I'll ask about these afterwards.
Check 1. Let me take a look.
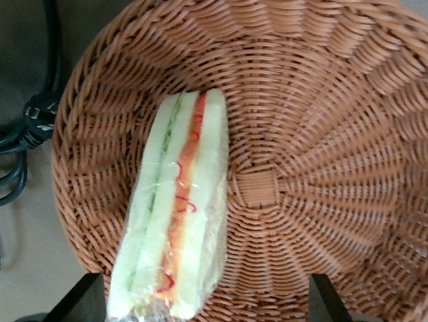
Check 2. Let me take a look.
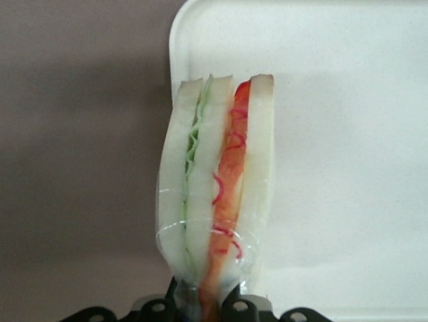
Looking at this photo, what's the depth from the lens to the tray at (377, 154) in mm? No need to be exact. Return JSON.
{"estimate_mm": 240}
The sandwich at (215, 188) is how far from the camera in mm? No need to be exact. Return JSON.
{"estimate_mm": 134}
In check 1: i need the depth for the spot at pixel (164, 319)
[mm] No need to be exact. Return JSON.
{"estimate_mm": 187}
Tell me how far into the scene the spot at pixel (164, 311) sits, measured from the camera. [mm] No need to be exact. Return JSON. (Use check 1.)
{"estimate_mm": 186}
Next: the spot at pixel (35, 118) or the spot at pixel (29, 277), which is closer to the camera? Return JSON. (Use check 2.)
{"estimate": "spot at pixel (35, 118)"}
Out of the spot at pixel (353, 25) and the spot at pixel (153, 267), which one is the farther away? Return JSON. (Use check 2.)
{"estimate": "spot at pixel (153, 267)"}
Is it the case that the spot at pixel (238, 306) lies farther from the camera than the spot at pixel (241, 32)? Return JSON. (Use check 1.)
{"estimate": true}
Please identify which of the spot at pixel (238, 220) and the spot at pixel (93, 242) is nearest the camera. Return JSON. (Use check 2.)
{"estimate": "spot at pixel (238, 220)"}
